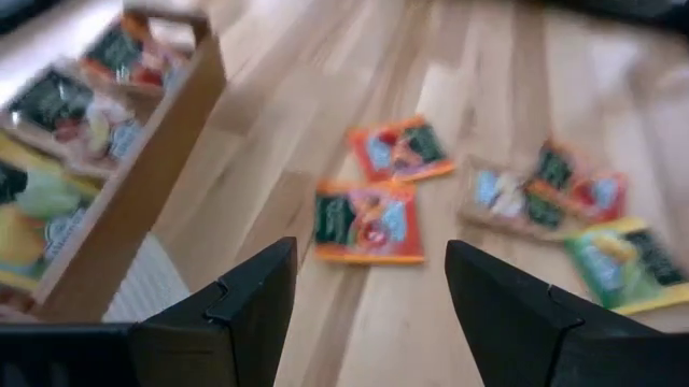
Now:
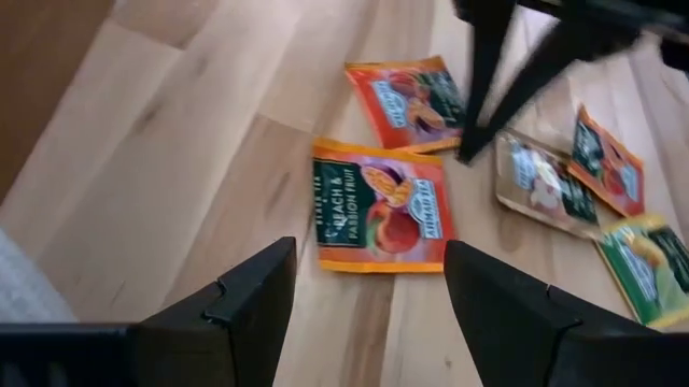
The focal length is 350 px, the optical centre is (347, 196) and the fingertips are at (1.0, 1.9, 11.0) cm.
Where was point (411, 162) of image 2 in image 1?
[389, 190]
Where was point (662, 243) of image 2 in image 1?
[635, 243]
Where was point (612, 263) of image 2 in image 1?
[574, 260]
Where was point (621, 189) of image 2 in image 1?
[591, 201]
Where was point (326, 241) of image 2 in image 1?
[321, 241]
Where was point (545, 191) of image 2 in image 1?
[506, 205]
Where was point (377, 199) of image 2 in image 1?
[358, 215]
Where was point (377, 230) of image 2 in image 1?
[356, 235]
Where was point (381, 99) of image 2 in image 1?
[371, 149]
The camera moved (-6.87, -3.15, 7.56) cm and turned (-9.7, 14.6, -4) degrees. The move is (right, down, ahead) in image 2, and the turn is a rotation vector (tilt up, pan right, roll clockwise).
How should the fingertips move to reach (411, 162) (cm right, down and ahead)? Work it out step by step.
Same point in image 1: (389, 190)
Lens distortion: small
With the camera's turn undone = (389, 190) rotated by (9.7, -14.6, 4) degrees = (302, 129)
Parallax in x = 302 - 411 = -109 px
Pixels from centre = 302 - 347 = -45 px
Depth = (focal length * move right - pixels from centre * move ahead) / parallax = (350 * (-6.87) - (-45) * 7.56) / (-109) = (-2404.5 - (-340.2)) / (-109) = -2064.3 / (-109) = 18.9 cm
Right of the camera = (x - centre x) * depth / focal length = (411 - 347) * 18.9 / 350 = 3.5 cm
Down from the camera = (y - centre y) * depth / focal length = (162 - 196) * 18.9 / 350 = -1.8 cm
From the fingertips = (right, down, depth) - fingertips = (3.5, -1.8, 18.9) - (1.0, 1.9, 11.0) = (2.5, -3.7, 7.9) cm
Between the fingers? no
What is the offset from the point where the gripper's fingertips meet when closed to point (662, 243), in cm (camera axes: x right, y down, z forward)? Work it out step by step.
Same point in image 1: (635, 243)
Lens distortion: small
With the camera's turn undone = (635, 243) rotated by (9.7, -14.6, 4) degrees = (506, 195)
Parallax in x = 506 - 662 = -156 px
Pixels from centre = 506 - 347 = 159 px
Depth = (focal length * move right - pixels from centre * move ahead) / parallax = (350 * (-6.87) - 159 * 7.56) / (-156) = (-2404.5 - 1202.04) / (-156) = -3606.54 / (-156) = 23.1 cm
Right of the camera ~ 21.1 cm
Down from the camera ~ 3.2 cm
From the fingertips = (right, down, depth) - fingertips = (21.1, 3.2, 23.1) - (1.0, 1.9, 11.0) = (20.1, 1.3, 12.1) cm
Between the fingers? no
